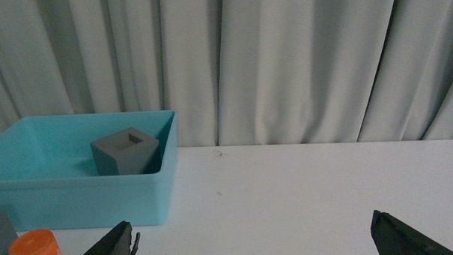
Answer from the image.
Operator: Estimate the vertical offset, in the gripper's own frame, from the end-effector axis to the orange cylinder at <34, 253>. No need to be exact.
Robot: It's 19 centimetres down.
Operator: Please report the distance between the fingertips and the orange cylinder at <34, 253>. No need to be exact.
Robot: Close to 32 centimetres.
